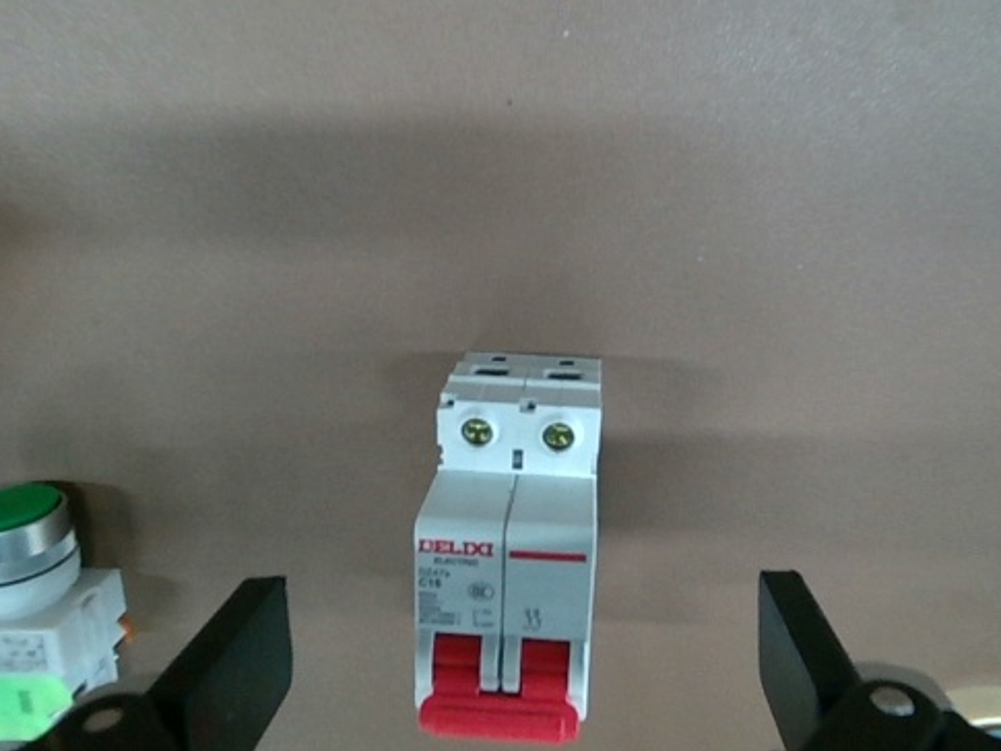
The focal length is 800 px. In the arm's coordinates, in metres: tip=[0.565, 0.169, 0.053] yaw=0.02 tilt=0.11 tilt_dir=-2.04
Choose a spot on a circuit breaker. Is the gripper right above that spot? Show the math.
Circuit breaker: pixel (510, 574)
Where the gripper would land: (523, 588)
Offset right in the image ≈ -0.002 m
Offset up in the image ≈ 0.005 m
Image right, in the arm's axes = (cos(yaw), sin(yaw)) = (cos(0.02), sin(0.02)) = (1.000, 0.020)
Image up, in the arm's axes = (-sin(yaw), cos(yaw)) = (-0.020, 1.000)
Move = offset right × image right + offset up × image up = -0.002 × (1.000, 0.020) + 0.005 × (-0.020, 1.000) = (-0.002, 0.005) m
Target = tip + move = (0.565, 0.169) + (-0.002, 0.005) = (0.563, 0.174) m
Length of the move = √((-0.002)² + 0.005²) = 0.005 m
Lined up (within 0.02 m)? 0.005 < 0.02, so yes
